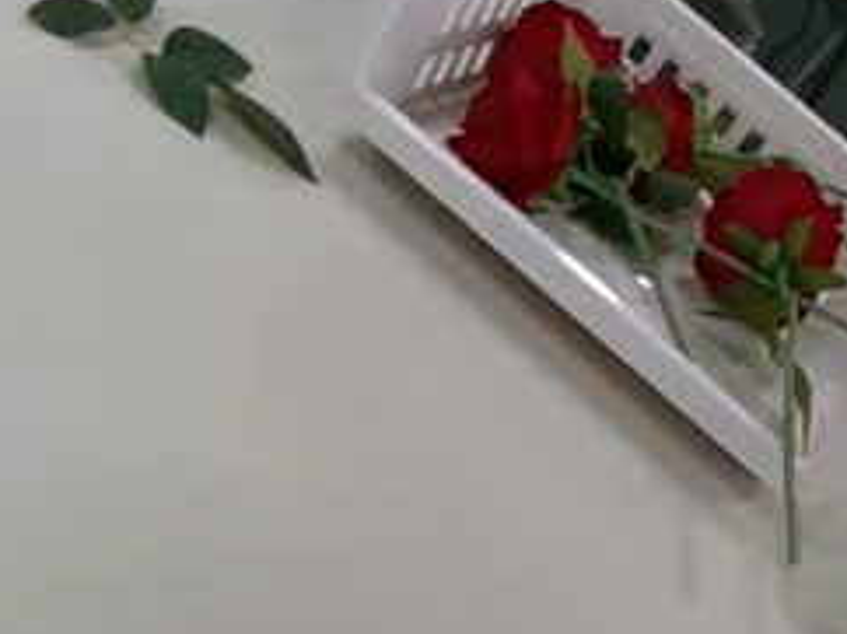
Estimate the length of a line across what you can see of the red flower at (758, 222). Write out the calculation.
True size: about 8.1 cm
Edges: (706, 231), (837, 210)
Apparent size = sqrt((837 - 706)^2 + (231 - 210)^2) = 133 px
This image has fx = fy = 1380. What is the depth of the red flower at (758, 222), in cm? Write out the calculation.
Distance from the camera = focal length * true size / apparent size = 1380 * 8.1 / 133 = 84.0 cm
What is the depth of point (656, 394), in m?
0.777
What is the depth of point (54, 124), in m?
0.630
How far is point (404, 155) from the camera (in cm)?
74.2
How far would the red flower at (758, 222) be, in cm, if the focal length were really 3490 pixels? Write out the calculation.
Distance from the camera = focal length * true size / apparent size = 3490 * 8.1 / 133 = 212.5 cm
